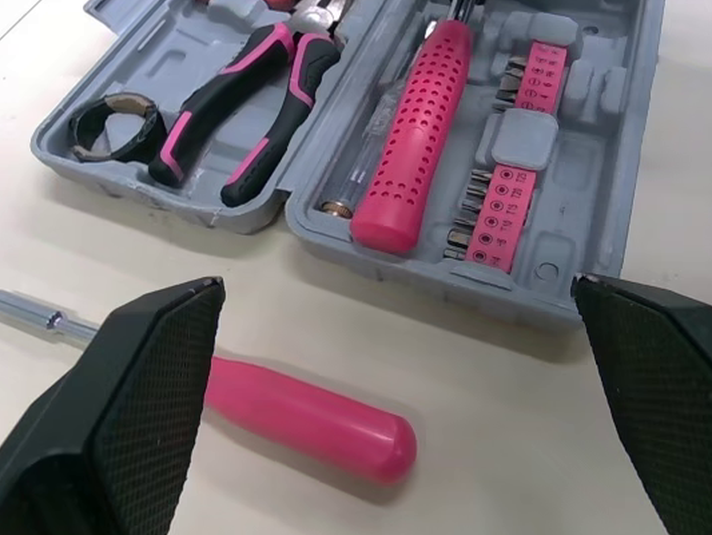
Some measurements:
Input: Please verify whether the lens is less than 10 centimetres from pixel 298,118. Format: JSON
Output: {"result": false}
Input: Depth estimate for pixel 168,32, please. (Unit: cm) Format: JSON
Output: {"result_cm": 27.1}
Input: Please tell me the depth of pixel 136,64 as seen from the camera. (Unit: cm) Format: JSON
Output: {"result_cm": 26.1}
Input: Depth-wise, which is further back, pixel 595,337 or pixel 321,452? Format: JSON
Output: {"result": "pixel 321,452"}
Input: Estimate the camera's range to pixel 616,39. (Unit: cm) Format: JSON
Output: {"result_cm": 24.2}
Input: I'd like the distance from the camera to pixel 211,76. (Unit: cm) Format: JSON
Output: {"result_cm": 24.7}
